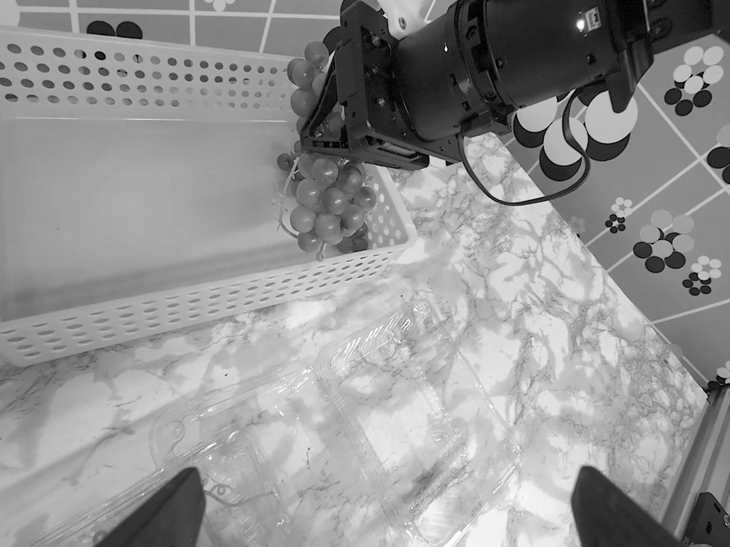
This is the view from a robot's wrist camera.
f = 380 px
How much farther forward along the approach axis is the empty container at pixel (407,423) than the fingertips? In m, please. 0.206
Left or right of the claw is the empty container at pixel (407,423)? right
